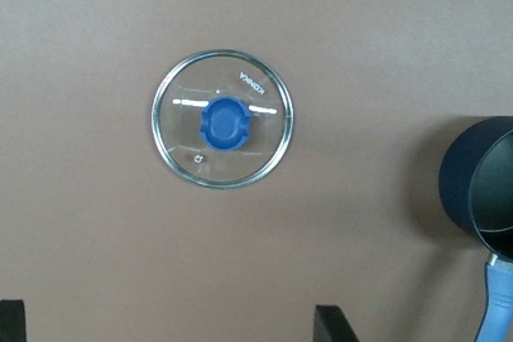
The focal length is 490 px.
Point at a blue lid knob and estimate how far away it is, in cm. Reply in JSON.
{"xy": [226, 116], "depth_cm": 55.5}
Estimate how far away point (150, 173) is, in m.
0.619
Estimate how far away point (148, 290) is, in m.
0.644
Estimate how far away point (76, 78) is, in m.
0.598
